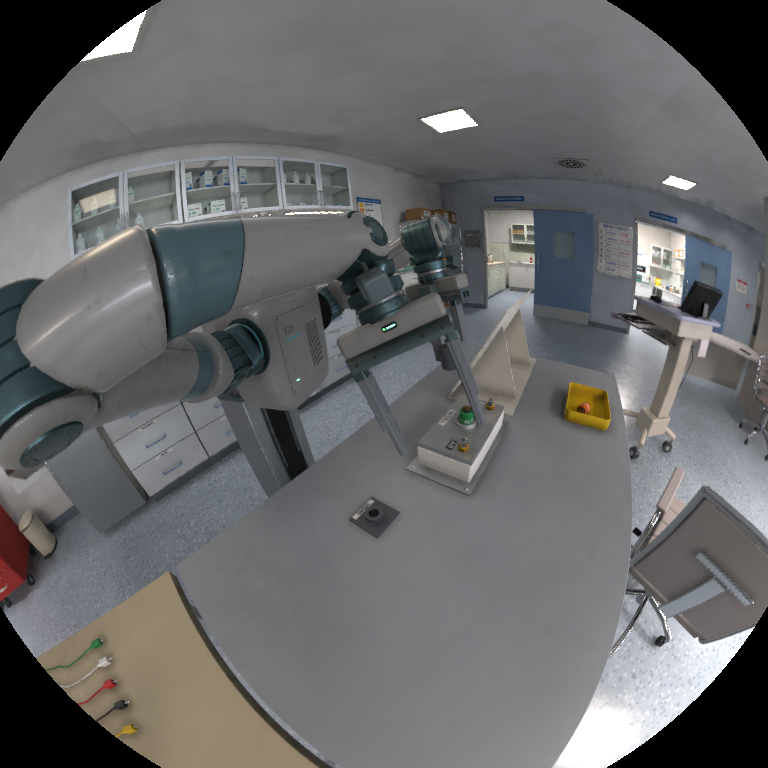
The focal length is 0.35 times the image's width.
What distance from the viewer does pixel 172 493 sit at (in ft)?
4.80

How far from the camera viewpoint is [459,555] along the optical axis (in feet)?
1.11

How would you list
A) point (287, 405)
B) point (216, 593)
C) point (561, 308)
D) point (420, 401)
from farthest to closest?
point (561, 308)
point (420, 401)
point (287, 405)
point (216, 593)

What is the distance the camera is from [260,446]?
77.6cm

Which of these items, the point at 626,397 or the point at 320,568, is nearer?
the point at 320,568

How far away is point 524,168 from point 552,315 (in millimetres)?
2748

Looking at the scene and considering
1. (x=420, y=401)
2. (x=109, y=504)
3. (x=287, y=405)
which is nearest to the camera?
(x=287, y=405)

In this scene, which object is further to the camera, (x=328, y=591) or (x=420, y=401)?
(x=420, y=401)

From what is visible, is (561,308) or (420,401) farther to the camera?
(561,308)

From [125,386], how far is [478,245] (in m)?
5.58

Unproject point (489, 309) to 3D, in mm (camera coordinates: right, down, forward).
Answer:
(2205, -1557, 5148)

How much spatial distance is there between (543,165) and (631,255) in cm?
214.7

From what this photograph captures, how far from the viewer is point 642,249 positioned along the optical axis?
4.29m

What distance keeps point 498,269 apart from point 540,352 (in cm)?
432.5

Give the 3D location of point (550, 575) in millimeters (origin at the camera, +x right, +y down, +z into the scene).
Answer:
(245, 282, 268)

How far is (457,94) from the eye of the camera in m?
1.22

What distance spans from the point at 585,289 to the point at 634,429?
10.985 ft

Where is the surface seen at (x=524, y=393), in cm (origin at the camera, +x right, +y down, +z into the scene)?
(41.3, 2.8, 71.2)

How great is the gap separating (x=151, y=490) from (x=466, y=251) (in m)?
6.00

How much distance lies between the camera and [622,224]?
104.88 inches

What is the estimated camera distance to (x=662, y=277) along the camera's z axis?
13.672ft

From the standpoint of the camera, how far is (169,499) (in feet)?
4.62

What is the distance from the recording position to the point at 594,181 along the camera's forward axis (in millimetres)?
2603
